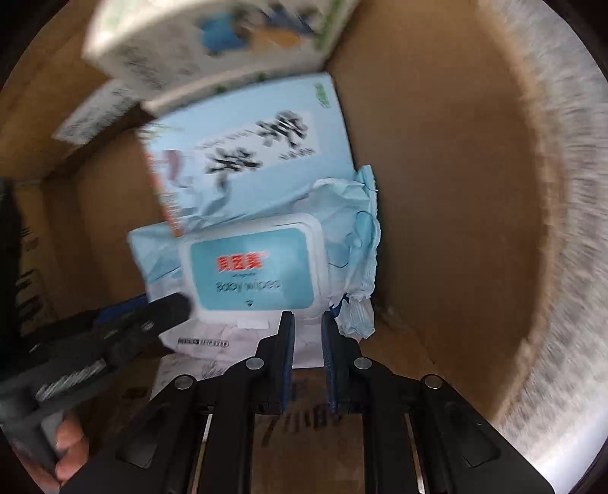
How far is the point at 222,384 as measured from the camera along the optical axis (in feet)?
0.214

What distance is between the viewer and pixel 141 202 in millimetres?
212

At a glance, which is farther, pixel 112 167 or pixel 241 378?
pixel 112 167

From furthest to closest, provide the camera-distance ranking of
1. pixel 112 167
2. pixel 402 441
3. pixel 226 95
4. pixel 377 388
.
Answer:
pixel 112 167 > pixel 226 95 > pixel 377 388 > pixel 402 441

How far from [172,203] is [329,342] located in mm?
132

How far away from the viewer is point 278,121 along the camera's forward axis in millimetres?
138

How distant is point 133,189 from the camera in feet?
0.675

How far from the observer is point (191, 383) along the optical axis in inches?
2.55

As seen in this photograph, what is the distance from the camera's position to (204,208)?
14.6cm

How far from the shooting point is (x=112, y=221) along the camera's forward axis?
207mm

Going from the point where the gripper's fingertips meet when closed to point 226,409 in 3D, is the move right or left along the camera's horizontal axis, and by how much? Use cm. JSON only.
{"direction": "left", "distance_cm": 2.3}

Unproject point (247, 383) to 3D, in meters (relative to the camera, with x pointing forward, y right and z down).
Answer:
(0.067, -0.018, 0.043)

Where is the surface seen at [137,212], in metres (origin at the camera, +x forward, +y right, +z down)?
(0.214, -0.186, -0.046)

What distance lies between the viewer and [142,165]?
20.1 centimetres

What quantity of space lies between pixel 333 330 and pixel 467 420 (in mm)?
69

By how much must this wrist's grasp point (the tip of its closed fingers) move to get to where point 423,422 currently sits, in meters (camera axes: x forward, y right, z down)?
(-0.081, 0.035, 0.013)

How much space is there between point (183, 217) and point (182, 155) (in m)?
0.043

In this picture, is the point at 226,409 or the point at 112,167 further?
the point at 112,167

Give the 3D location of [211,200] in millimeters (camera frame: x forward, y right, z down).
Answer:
(146, -61, -35)

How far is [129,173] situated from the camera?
0.650ft

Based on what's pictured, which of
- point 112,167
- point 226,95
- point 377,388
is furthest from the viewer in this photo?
point 112,167

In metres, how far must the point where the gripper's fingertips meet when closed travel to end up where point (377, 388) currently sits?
0.073

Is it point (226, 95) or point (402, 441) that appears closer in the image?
point (402, 441)

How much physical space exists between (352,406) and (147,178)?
0.889 ft

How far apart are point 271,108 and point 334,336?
0.142 m

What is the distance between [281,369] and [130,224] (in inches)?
9.71

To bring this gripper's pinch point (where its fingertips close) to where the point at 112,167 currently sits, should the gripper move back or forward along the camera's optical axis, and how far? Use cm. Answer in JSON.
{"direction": "forward", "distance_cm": 6.0}
